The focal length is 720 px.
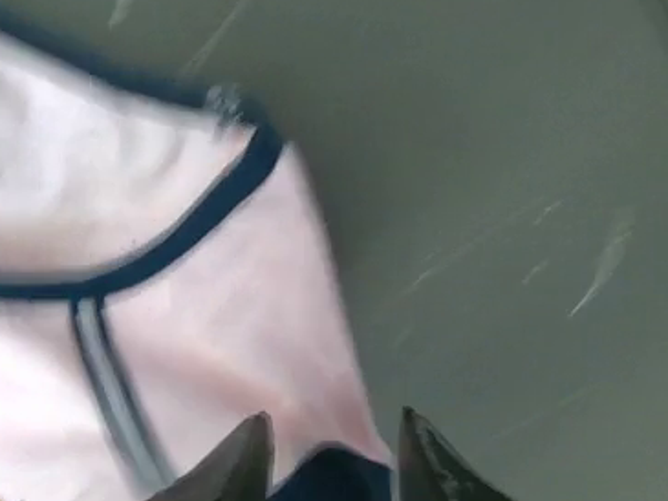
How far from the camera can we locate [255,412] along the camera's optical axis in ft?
0.738

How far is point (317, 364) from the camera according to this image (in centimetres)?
22.5

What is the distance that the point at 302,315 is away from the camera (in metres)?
0.224

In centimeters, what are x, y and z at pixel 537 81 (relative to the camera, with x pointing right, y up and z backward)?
(6.6, 5.5, -23.8)

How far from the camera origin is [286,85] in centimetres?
22.0

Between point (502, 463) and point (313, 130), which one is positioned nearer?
point (313, 130)

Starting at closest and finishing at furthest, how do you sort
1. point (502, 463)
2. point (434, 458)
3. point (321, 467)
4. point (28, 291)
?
point (434, 458)
point (28, 291)
point (321, 467)
point (502, 463)

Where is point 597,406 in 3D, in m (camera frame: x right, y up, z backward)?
(0.101, -0.060, -0.268)

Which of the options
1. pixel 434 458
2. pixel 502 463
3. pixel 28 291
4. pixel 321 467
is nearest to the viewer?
pixel 434 458

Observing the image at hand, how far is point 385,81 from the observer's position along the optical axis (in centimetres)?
22.7

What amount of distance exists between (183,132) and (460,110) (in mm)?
87

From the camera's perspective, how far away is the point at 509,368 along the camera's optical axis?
256 millimetres

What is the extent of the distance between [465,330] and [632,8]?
0.119 meters

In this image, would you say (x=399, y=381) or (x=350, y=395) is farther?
(x=399, y=381)

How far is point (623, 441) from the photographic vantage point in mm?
274

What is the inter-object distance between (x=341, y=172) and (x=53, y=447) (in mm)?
123

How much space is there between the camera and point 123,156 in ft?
0.698

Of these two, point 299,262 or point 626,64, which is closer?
point 299,262

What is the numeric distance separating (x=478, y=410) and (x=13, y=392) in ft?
0.510

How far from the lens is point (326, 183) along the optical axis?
228mm

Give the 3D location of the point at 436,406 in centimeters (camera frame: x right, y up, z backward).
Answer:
(3.7, -5.6, -25.2)

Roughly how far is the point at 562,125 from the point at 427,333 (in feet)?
0.273

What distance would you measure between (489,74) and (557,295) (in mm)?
81
